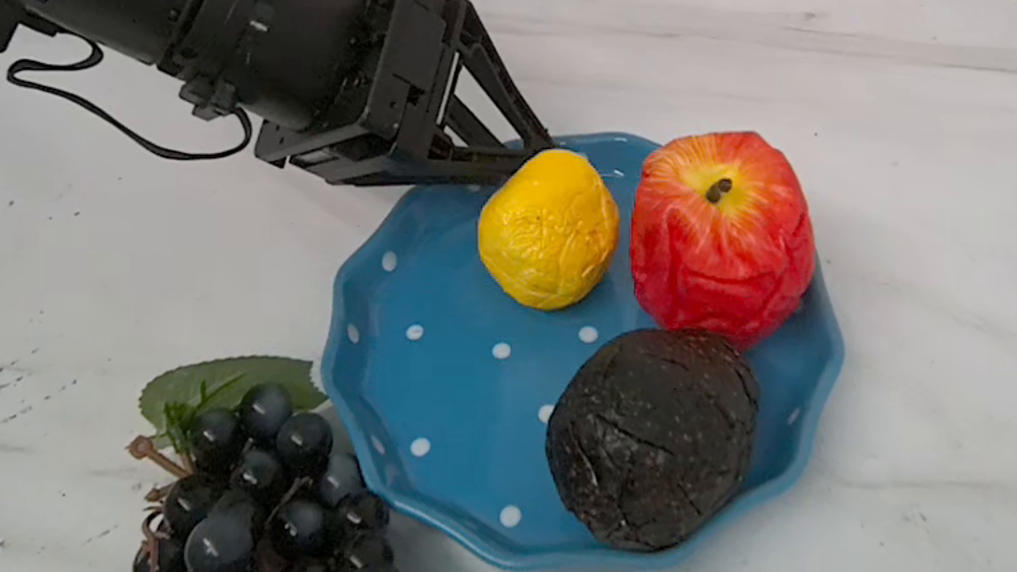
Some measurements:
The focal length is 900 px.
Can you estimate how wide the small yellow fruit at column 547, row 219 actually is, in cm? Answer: About 5.5 cm
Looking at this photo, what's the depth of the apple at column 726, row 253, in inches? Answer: About 12.1 in
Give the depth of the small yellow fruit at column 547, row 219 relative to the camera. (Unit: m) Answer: About 0.339 m
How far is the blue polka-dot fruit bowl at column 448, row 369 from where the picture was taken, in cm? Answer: About 35.7 cm
